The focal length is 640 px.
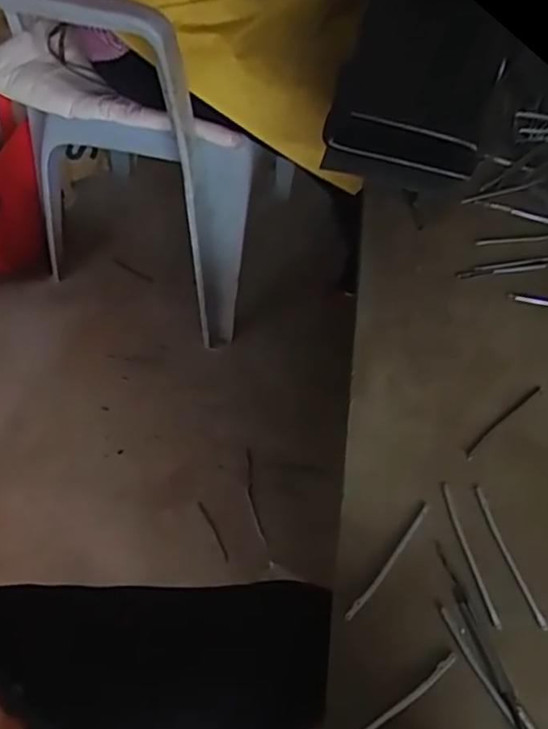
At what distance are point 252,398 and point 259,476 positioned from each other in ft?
0.505

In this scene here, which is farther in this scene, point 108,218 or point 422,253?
point 108,218

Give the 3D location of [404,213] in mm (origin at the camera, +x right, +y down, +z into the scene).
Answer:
(138, -159, 682)

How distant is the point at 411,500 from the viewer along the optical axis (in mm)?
491

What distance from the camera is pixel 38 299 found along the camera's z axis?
3.824ft

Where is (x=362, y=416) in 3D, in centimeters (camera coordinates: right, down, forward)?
(7.3, 4.3, 53.1)

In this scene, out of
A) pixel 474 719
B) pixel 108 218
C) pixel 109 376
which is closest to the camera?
pixel 474 719

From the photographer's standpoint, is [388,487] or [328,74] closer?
[388,487]

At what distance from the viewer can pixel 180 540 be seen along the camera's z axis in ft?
3.218

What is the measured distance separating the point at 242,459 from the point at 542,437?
24.00 inches

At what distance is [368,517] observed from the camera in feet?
1.557

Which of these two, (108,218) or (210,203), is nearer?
(210,203)

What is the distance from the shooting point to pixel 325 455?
1.068 metres

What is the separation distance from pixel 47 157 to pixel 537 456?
83.6cm

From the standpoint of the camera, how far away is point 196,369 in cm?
116.1

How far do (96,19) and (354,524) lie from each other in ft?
2.095

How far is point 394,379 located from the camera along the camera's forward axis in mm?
555

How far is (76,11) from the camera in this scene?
745 mm

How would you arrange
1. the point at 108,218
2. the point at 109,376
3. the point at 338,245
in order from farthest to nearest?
the point at 108,218 → the point at 338,245 → the point at 109,376

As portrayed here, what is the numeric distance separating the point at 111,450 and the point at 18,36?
0.635 metres

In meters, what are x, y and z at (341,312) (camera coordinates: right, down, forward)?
(0.129, -0.099, 1.233)

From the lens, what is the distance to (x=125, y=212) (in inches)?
54.88

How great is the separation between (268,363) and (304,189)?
41.8 centimetres
